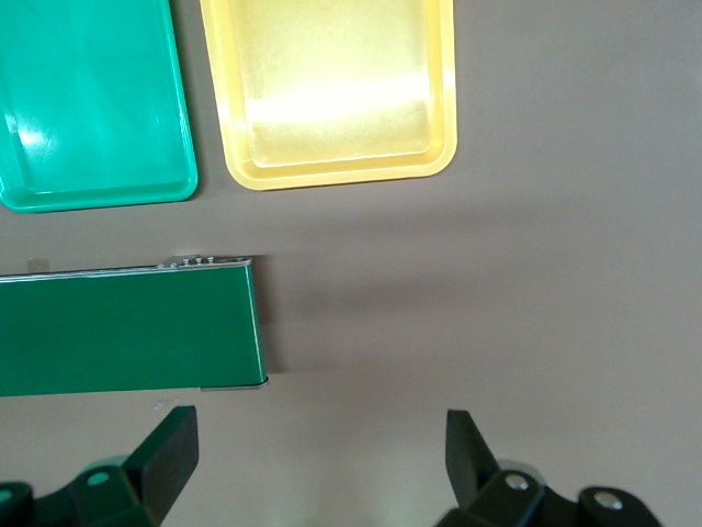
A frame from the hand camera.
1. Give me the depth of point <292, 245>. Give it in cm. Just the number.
54
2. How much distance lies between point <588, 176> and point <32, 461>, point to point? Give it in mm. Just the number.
886
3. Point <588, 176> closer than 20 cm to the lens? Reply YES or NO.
NO
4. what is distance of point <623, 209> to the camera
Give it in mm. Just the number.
513
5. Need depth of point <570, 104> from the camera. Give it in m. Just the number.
0.48
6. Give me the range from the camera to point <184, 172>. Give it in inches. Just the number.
20
